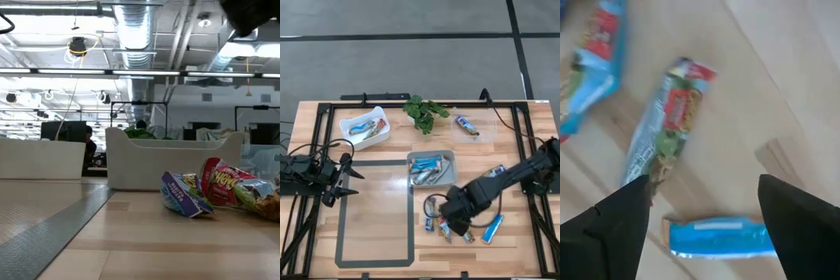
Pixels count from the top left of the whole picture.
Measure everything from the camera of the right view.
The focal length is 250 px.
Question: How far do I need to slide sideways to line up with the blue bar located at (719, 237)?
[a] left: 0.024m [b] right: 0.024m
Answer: [b] right: 0.024m

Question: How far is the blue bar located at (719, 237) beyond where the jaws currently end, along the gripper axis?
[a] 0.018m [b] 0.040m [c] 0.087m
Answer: [c] 0.087m

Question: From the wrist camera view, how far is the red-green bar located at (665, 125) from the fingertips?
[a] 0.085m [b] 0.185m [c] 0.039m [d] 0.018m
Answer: [a] 0.085m

